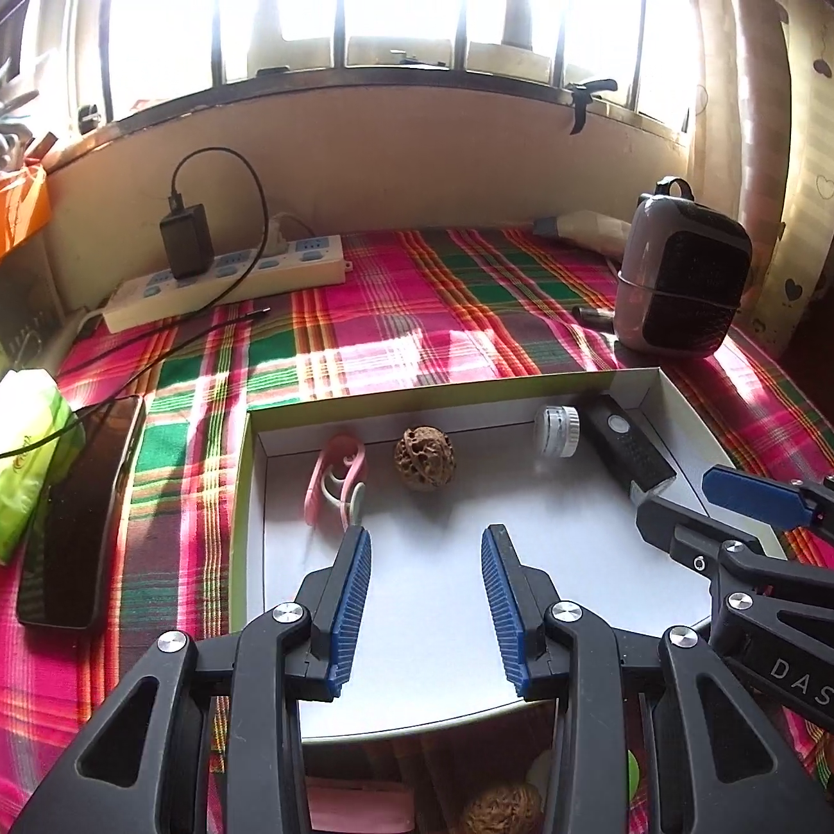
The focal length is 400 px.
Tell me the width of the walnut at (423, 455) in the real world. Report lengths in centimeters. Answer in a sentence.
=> To fit around the walnut at (423, 455), the fingers should spread 2.8 cm.
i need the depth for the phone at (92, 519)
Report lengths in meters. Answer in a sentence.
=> The estimated depth of the phone at (92, 519) from the camera is 0.154 m.
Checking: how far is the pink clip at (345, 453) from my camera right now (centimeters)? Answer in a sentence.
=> The pink clip at (345, 453) has a depth from the camera of 18.4 cm.
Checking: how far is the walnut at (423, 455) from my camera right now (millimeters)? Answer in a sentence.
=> The distance from the camera to the walnut at (423, 455) is 176 mm.
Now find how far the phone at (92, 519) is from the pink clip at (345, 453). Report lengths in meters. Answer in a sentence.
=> distance from the pink clip at (345, 453) to the phone at (92, 519) is roughly 0.151 m
